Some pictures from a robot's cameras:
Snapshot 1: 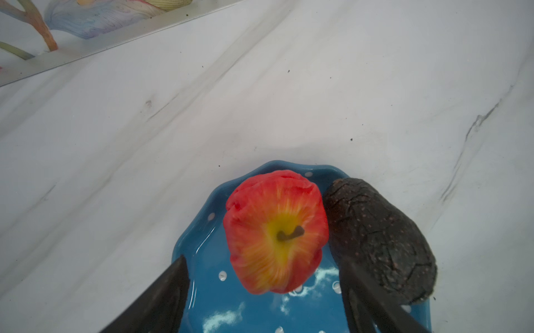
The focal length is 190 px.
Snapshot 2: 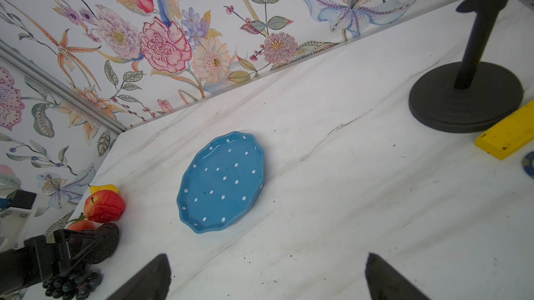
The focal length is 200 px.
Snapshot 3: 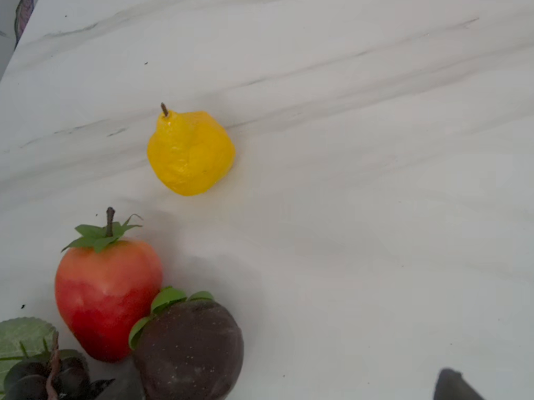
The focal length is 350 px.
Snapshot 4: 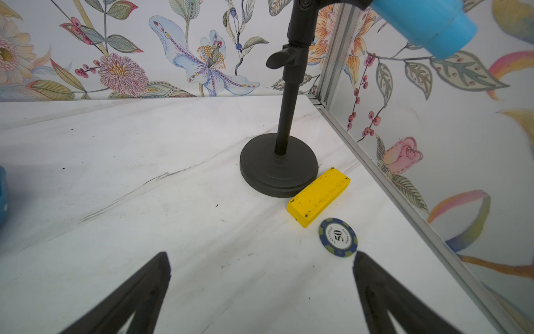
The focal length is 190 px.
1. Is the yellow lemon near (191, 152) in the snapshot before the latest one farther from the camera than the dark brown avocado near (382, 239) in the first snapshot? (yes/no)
Yes
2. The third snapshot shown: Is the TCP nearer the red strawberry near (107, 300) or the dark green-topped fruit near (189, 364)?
The dark green-topped fruit
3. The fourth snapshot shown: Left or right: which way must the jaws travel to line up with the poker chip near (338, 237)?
Right
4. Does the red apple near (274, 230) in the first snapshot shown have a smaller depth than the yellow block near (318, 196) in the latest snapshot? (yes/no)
Yes
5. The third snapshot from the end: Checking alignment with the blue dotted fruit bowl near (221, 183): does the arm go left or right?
Left
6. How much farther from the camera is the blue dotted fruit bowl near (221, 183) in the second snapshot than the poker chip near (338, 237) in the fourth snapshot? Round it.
18 centimeters
